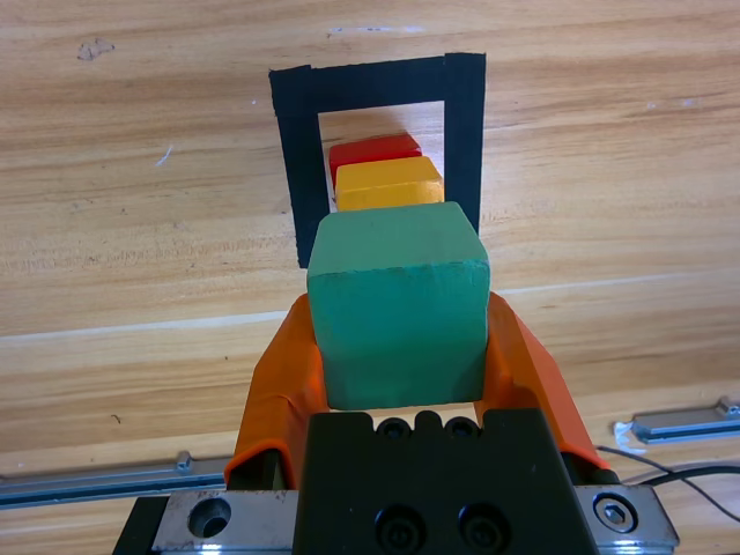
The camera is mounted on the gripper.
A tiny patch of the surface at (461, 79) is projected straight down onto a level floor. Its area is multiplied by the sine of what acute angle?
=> 90°.
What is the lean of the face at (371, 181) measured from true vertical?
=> 2°.
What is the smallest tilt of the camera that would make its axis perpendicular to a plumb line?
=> 63°.
